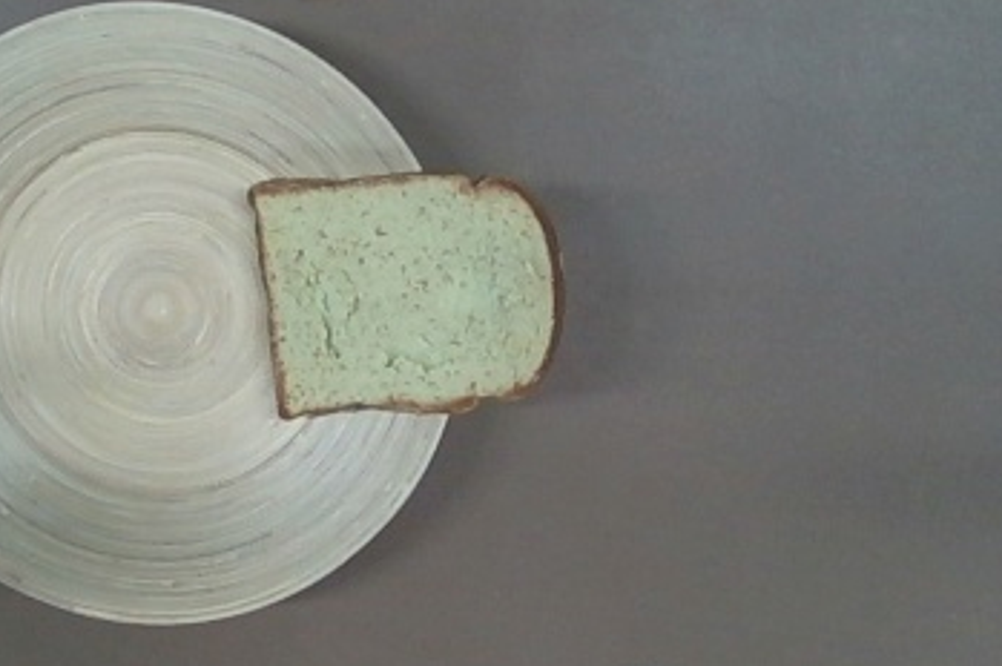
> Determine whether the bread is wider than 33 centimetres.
nope
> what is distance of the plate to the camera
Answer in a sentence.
The depth at the plate is 56.7 centimetres.
